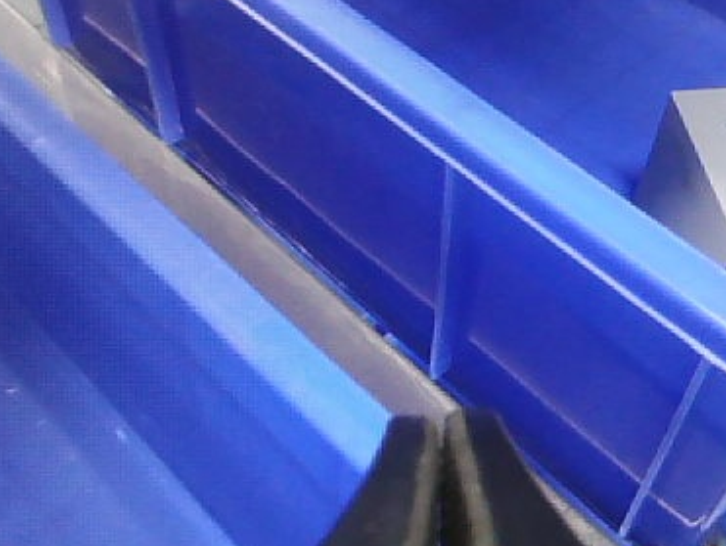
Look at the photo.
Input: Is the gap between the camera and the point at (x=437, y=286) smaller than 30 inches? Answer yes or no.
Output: Yes
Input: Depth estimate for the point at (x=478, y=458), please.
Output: 101 millimetres
